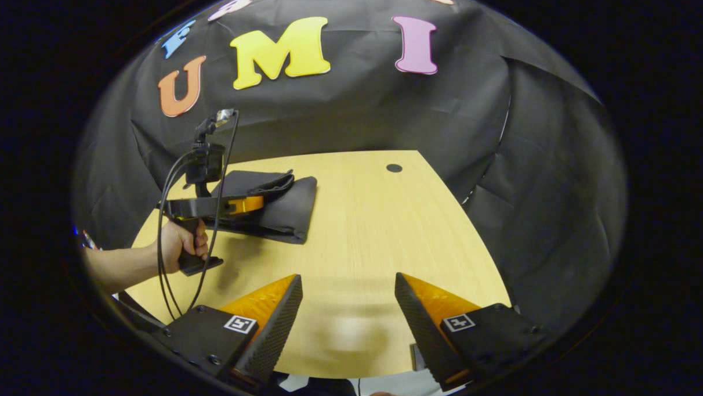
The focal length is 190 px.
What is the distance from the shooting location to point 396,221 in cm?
40.0

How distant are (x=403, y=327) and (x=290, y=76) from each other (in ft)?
2.501

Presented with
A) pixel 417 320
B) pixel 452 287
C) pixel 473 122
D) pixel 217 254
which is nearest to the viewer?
pixel 417 320

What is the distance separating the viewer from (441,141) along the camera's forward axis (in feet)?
2.147

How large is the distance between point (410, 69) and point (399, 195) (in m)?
0.475

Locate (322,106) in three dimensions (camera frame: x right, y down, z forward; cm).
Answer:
(-9.3, -34.2, 53.9)

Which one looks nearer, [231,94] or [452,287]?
[452,287]

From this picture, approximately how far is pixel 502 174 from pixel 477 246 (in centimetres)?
59.1

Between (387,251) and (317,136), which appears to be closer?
(387,251)

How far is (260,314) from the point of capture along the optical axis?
0.259ft

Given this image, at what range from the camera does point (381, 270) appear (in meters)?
0.301

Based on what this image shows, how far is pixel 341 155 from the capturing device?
668mm

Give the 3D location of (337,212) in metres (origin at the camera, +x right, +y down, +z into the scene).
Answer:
(-0.032, 0.039, 0.434)

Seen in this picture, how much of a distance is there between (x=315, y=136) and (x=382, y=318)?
0.639 meters

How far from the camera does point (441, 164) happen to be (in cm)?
70.8

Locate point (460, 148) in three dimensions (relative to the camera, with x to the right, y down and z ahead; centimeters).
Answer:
(45.6, -23.4, 65.5)

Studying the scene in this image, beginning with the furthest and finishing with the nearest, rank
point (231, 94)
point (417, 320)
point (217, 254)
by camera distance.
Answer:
1. point (231, 94)
2. point (217, 254)
3. point (417, 320)

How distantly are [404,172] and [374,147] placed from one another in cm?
19.9

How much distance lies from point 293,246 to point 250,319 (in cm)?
30.2

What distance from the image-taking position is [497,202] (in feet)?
2.318

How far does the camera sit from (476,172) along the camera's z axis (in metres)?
0.727

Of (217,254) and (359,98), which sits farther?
(359,98)

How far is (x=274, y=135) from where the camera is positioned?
610mm
